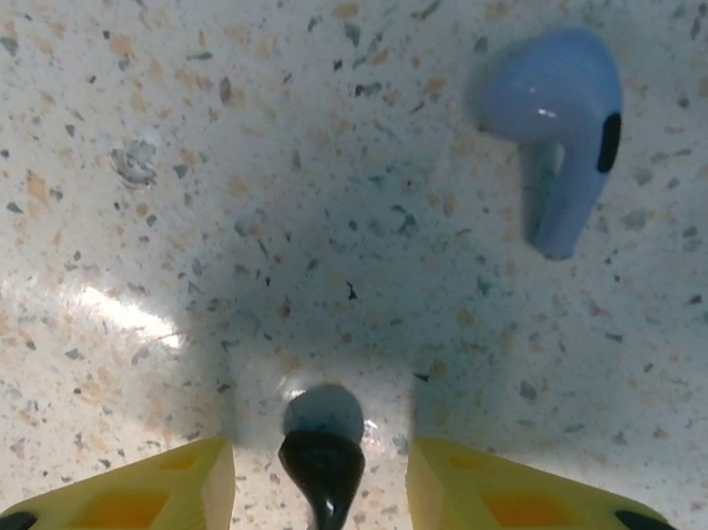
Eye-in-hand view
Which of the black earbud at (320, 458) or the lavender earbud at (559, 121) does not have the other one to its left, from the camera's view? the black earbud
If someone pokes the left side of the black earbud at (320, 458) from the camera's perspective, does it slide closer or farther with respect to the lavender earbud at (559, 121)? closer
